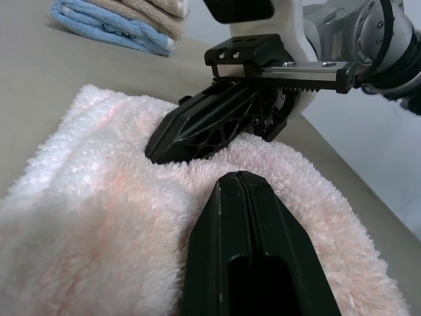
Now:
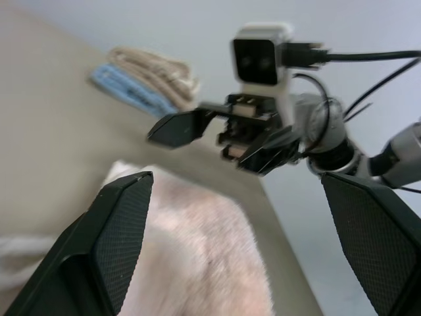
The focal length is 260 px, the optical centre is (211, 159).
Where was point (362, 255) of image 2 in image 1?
on the gripper
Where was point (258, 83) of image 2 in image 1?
moved
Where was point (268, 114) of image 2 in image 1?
moved
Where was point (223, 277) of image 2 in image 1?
hidden
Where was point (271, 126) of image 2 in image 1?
moved
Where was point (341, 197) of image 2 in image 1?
on the gripper
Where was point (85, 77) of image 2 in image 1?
[44, 19]
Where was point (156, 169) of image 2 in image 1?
[147, 95]
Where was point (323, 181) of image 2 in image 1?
on the gripper
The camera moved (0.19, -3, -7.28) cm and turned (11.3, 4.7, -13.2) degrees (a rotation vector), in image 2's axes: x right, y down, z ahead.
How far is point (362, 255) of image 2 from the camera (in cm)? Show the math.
Match in image 1: it moves with the camera, so can't triangulate
Depth by eye ~ 7.5 cm
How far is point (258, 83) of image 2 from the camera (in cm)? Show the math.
Match in image 1: it moved, so can't triangulate
Depth by eye ~ 22.5 cm
